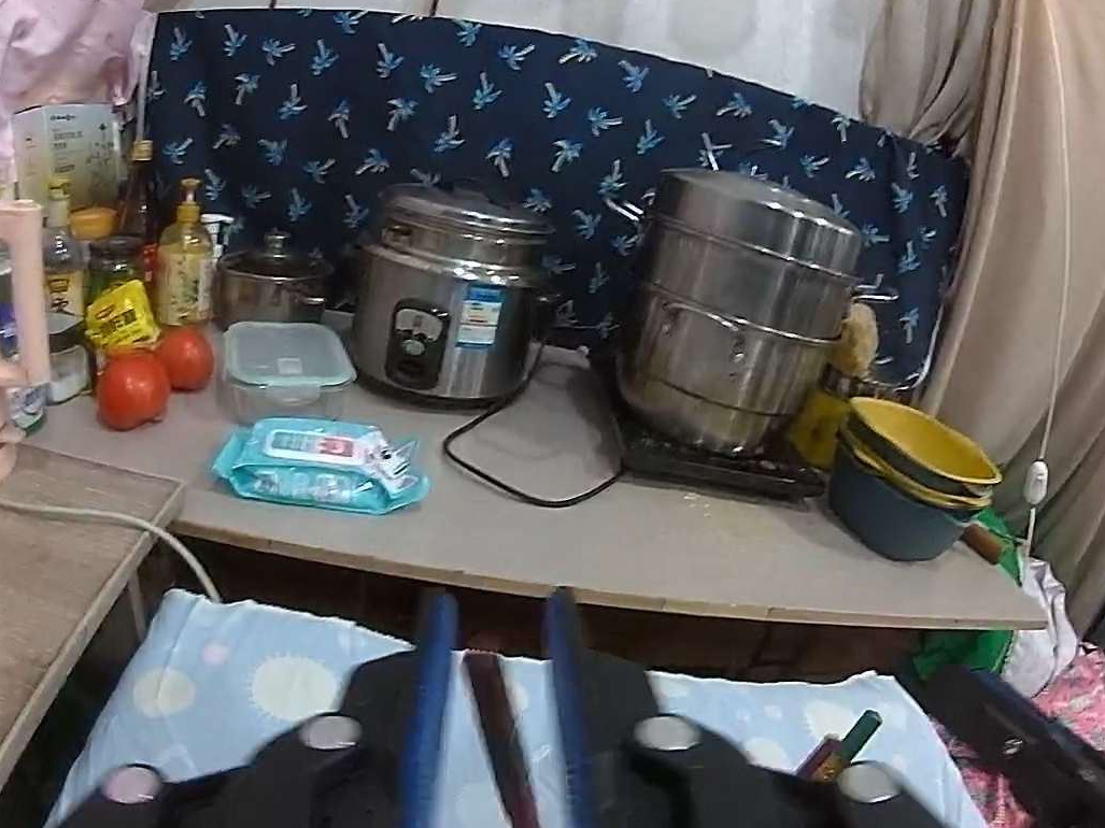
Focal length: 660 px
After the wrist spins the camera 180 degrees about its viewing axis, where does the steel steamer pot at (746, 328) appear, left or right?
[A] left [B] right
[A]
Using clock directions with 12 straight ahead, is the wipes pack nearer 3 o'clock or 9 o'clock for someone in front of the camera facing it?
[A] 9 o'clock [B] 3 o'clock
[B]
Suppose the image were accidentally flipped top-to-bottom. On which side of centre would the wipes pack then be, left or right?
[A] right [B] left
[B]
Would lifting the steel steamer pot at (746, 328) straight up in the picture leave it on the right side of the image?
[A] yes [B] no
[A]
